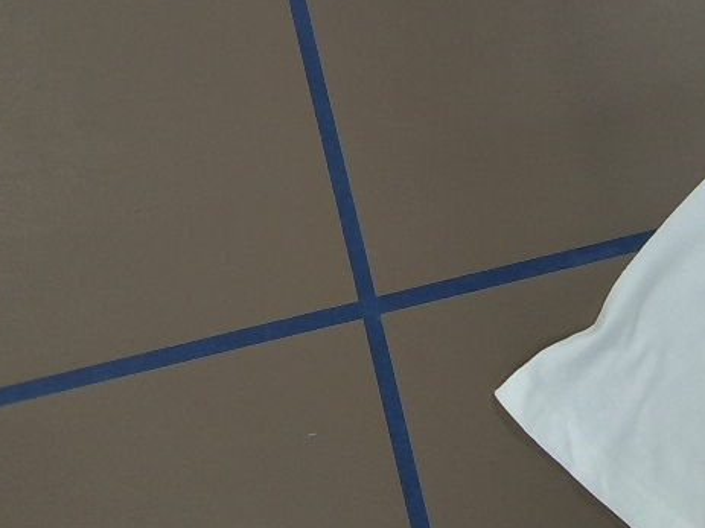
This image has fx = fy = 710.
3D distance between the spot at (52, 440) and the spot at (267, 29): 26.4 centimeters.
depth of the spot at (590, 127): 40.1 centimeters.
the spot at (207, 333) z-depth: 40.4 centimeters.
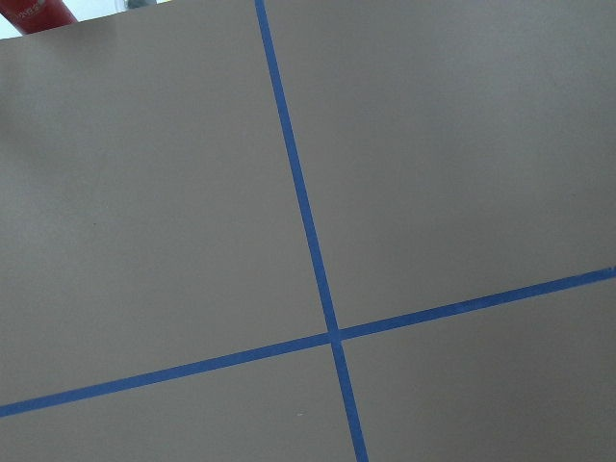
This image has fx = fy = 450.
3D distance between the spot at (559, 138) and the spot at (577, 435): 27.8 centimeters.
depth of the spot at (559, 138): 44.6 centimeters.
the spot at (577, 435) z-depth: 38.5 centimeters.
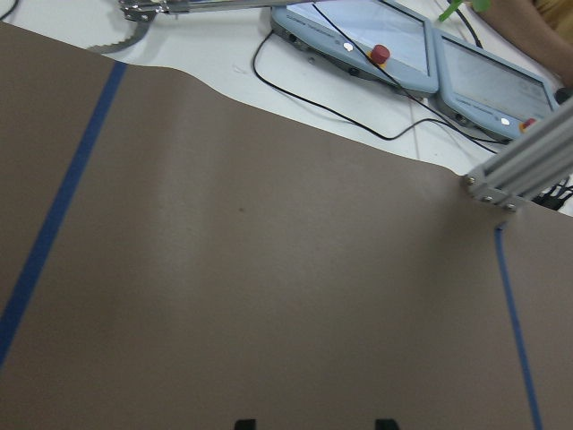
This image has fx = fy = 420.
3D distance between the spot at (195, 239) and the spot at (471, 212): 29.6 centimeters.
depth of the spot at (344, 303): 32.3 centimeters.
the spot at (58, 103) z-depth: 30.9 centimeters.
